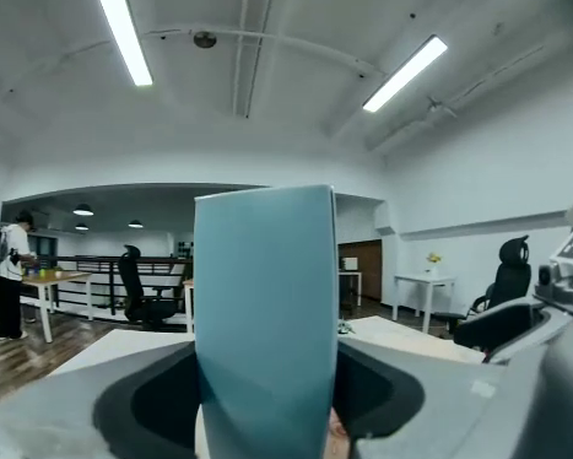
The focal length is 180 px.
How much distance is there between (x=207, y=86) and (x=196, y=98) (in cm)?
31.6

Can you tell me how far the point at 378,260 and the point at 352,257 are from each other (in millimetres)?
882

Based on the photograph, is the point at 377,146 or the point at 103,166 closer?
the point at 103,166

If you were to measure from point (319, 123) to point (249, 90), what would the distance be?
4.570ft

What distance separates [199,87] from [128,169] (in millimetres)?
1650

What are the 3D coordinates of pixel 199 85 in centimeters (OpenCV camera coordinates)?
(-120.2, -218.6, 221.8)

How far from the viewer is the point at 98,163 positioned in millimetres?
2007

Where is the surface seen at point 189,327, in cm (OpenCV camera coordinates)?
(-109.3, 111.8, 176.3)

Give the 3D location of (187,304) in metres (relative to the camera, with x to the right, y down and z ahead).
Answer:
(-1.110, 0.849, 1.792)

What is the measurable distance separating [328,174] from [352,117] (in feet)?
3.271

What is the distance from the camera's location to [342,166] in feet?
10.654

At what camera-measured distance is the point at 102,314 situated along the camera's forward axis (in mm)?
1783

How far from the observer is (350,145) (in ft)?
11.033

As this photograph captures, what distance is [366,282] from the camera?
13.704 ft

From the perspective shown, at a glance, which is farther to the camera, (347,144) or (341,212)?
(341,212)

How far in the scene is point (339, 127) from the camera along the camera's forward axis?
2935mm

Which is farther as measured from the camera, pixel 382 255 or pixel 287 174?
pixel 382 255

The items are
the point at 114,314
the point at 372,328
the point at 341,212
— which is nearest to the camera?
the point at 372,328

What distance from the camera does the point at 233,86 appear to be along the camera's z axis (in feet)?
7.194

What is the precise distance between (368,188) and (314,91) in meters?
1.875

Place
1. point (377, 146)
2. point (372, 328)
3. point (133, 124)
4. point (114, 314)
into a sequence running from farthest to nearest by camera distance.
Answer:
point (377, 146) → point (133, 124) → point (114, 314) → point (372, 328)

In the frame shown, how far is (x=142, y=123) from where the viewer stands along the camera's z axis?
227.8cm

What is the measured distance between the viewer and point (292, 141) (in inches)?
118.96
